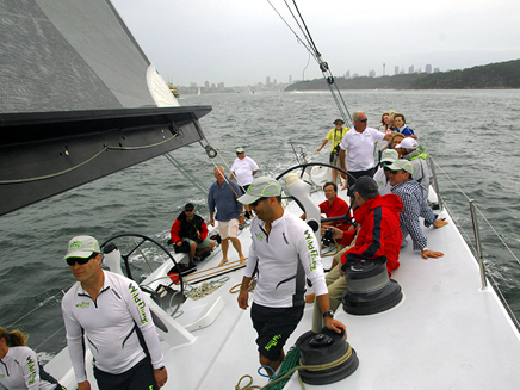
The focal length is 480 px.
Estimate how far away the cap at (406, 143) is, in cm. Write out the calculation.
Opposite edges: (396, 145), (416, 148)
Physical size ≈ 22.8 cm
Apparent size = sqrt((416 - 396)^2 + (148 - 145)^2) = 20 px
Depth = focal length * physical size / apparent size = 480 * 22.8 / 20 = 547.2 cm
